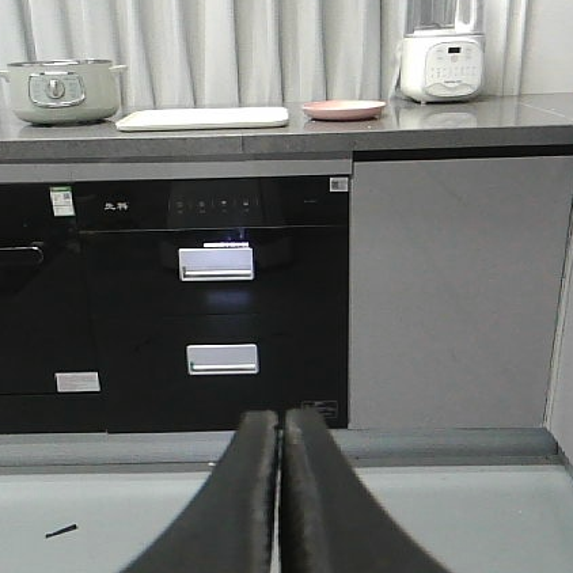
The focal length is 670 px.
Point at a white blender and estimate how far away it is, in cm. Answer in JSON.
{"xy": [443, 42], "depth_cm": 170.0}
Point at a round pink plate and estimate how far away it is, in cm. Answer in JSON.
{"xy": [341, 109], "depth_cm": 149.2}
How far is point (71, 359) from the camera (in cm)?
158.5
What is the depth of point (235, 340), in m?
1.564
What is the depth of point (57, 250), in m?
1.481
